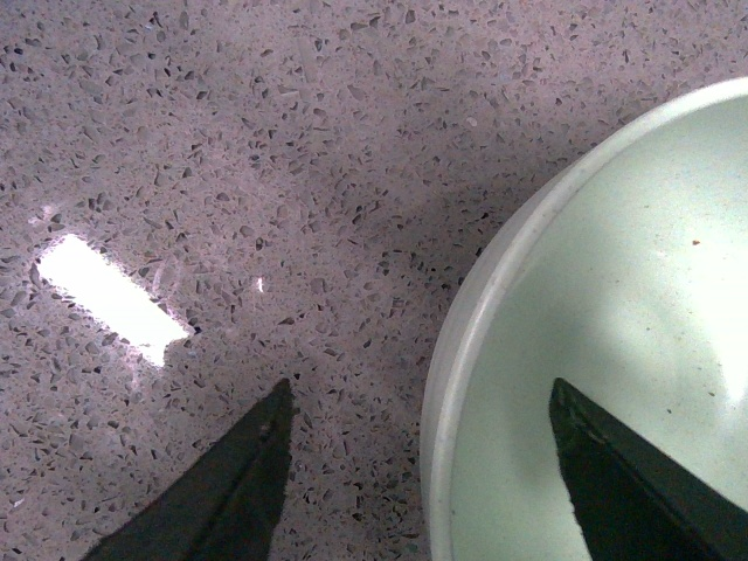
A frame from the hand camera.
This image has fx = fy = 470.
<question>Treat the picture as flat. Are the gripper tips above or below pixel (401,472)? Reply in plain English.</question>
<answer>The gripper tips appear above pixel (401,472) in the picture.</answer>
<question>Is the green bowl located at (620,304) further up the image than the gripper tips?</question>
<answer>Yes.</answer>
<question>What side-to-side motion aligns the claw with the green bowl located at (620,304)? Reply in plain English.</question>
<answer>Best guess: 61 millimeters right.</answer>
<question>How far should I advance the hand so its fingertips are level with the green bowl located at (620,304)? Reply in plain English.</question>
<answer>Close to 35 millimeters.</answer>
